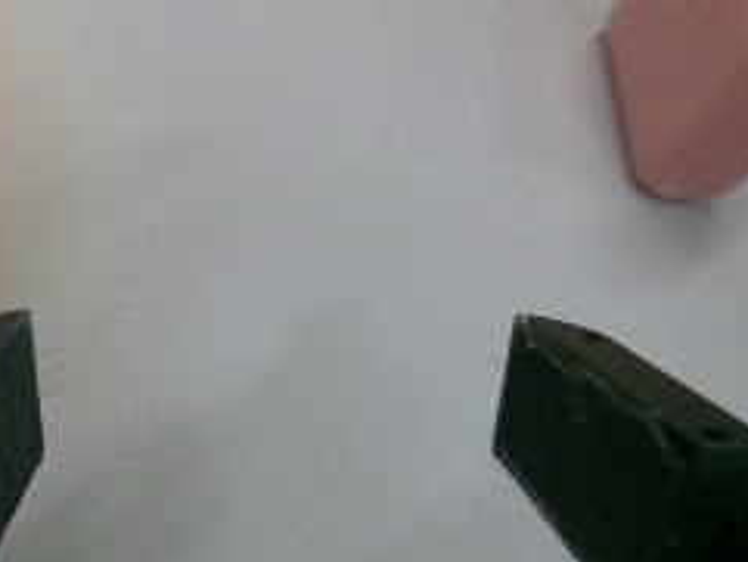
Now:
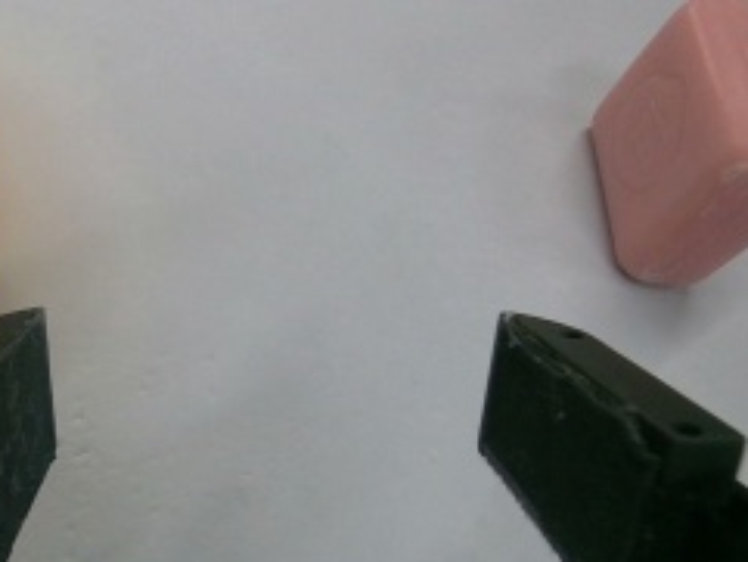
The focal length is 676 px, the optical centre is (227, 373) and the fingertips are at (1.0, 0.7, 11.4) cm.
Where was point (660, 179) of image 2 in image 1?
[687, 79]
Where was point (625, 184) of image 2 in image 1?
[645, 88]
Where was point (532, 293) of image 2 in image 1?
[542, 212]
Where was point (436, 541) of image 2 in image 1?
[443, 483]
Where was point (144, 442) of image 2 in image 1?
[116, 383]
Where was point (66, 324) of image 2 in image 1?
[28, 256]
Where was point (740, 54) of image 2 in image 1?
out of view
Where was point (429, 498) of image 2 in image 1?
[435, 436]
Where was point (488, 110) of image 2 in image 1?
[494, 12]
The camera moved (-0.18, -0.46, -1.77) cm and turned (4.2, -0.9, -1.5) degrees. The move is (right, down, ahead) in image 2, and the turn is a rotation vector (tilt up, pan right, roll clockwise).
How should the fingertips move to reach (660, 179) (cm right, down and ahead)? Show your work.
In image 1: (687, 79)
Lens distortion: small
With the camera's turn undone = (687, 79) rotated by (-4.2, 0.9, 1.5) degrees = (696, 145)
Disparity in x = 696 − 660 = 36 px
Pixels from centre = 696 − 227 = 469 px
Depth = (focal length × move right − pixels from centre × move ahead) / disparity = (676 × (-0.18) − 469 × (-1.77)) / 36 = (-121.68 − (-830.13)) / 36 = 708.45 / 36 = 19.7 cm
Right of the camera ≈ 12.8 cm
Down from the camera ≈ -5.7 cm
From the fingertips = (right, down, depth) − fingertips = (12.8, -5.7, 19.7) − (1.0, 0.7, 11.4) = (11.8, -6.4, 8.3) cm
Between the fingers? no
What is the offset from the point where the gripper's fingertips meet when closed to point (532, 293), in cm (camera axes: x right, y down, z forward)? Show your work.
In image 1: (542, 212)
Lens distortion: small
With the camera's turn undone = (542, 212) rotated by (-4.2, 0.9, 1.5) degrees = (554, 271)
Disparity in x = 554 − 532 = 22 px
Pixels from centre = 554 − 227 = 327 px
Depth = (focal length × move right − pixels from centre × move ahead) / disparity = (676 × (-0.18) − 327 × (-1.77)) / 22 = (-121.68 − (-578.79)) / 22 = 457.11 / 22 = 20.8 cm
Right of the camera = (x − centre x) × depth / focal length = (532 − 227) × 20.8 / 676 = 9.4 cm
Down from the camera = (y − centre y) × depth / focal length = (293 − 373) × 20.8 / 676 = -2.5 cm
From the fingertips = (right, down, depth) − fingertips = (9.4, -2.5, 20.8) − (1.0, 0.7, 11.4) = (8.4, -3.2, 9.4) cm
Between the fingers? no
